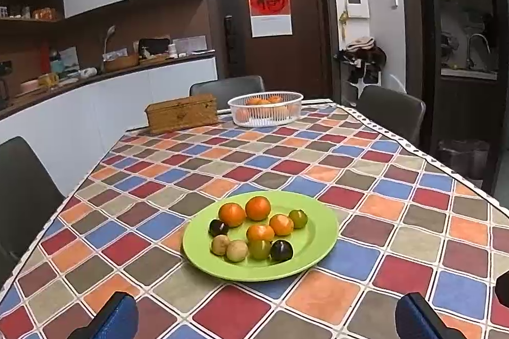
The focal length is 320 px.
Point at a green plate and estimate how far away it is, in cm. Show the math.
Pixel: (311, 242)
Opposite edges: (182, 245), (337, 227)
Size in pixels = √((337 − 182)² + (245 − 227)²) = 156 px
Physical size ≈ 21.7 cm
Distance from the camera = focal length × physical size ÷ size in pixels = 320 × 21.7 ÷ 156 = 44.5 cm
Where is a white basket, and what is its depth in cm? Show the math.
Pixel: (285, 110)
Opposite edges: (231, 112), (300, 106)
Size in pixels = √((300 − 231)² + (112 − 106)²) = 69 px
Physical size ≈ 23.0 cm
Distance from the camera = focal length × physical size ÷ size in pixels = 320 × 23.0 ÷ 69 = 106.7 cm
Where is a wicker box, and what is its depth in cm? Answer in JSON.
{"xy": [197, 110], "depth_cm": 105.9}
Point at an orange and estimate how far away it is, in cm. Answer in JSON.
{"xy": [257, 207], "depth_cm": 47.7}
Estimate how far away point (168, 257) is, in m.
0.434
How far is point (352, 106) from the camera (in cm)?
228.6
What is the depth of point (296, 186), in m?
0.597
